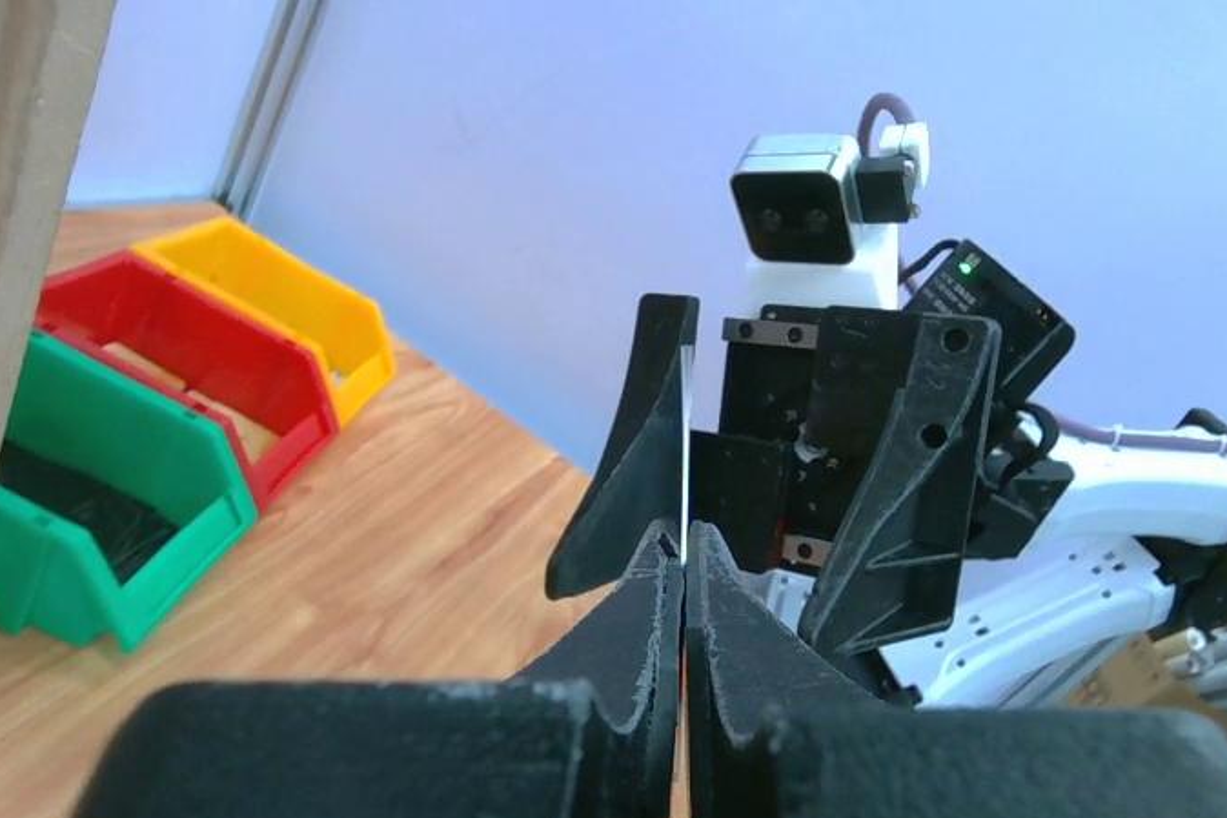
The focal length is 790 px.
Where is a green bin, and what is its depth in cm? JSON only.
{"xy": [93, 423], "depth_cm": 45.1}
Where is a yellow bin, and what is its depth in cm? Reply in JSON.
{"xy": [217, 255], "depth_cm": 63.6}
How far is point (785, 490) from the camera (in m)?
0.289
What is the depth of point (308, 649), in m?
0.470
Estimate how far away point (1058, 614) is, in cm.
51.4
